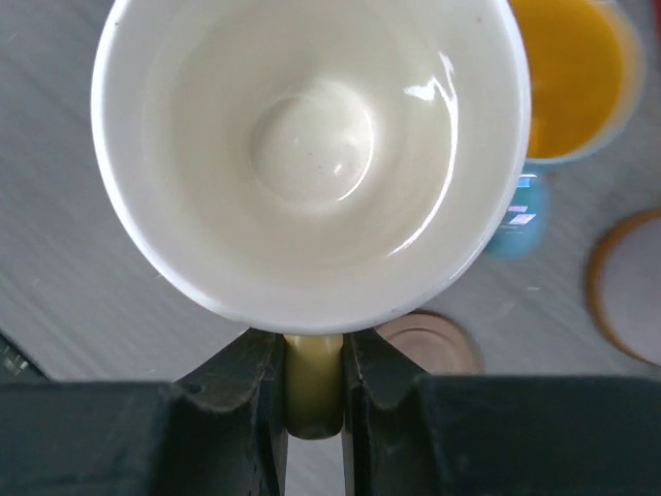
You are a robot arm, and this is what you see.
Question: I want to know how far the spot at pixel (443, 82) is from the camera. I need it in m. A rough figure will do. Answer in a sentence.
Answer: The spot at pixel (443, 82) sits 0.10m from the camera.

Question: need distance the spot at pixel (435, 162) to the spot at pixel (269, 181)
I need it in m. A rough figure will do. Answer in a sentence.
Answer: The 3D distance between the spot at pixel (435, 162) and the spot at pixel (269, 181) comes to 0.05m.

Question: How much distance separates the camera from the spot at pixel (201, 255)? I need it in m. A rough figure will do. Answer in a sentence.
Answer: The range from the camera to the spot at pixel (201, 255) is 0.09m.

Question: How far is the spot at pixel (472, 185) from where the picture was taken? I need it in m. A rough figure will do. Answer in a sentence.
Answer: Seen from the camera, the spot at pixel (472, 185) lies at a depth of 0.09m.

Question: Work out how far the spot at pixel (371, 276) is from the spot at pixel (201, 255). I need it in m. A rough figure will do. Answer in a sentence.
Answer: Between the spot at pixel (371, 276) and the spot at pixel (201, 255), the distance is 0.04m.

Question: How far is the spot at pixel (238, 25) to the spot at pixel (472, 185)? I need it in m. A rough figure will do. Answer in a sentence.
Answer: Measured point to point, the spot at pixel (238, 25) and the spot at pixel (472, 185) are 0.06m apart.

Question: How far away from the viewer does the spot at pixel (238, 25) sit? I need it in m. A rough figure will do. Answer in a sentence.
Answer: The spot at pixel (238, 25) lies at roughly 0.10m from the camera.

Question: Pick the nearer of the spot at pixel (371, 276) and the spot at pixel (269, 181). Answer in a sentence.
Answer: Comparing how far the spot at pixel (371, 276) and the spot at pixel (269, 181) are from the camera, the nearer is the spot at pixel (371, 276).

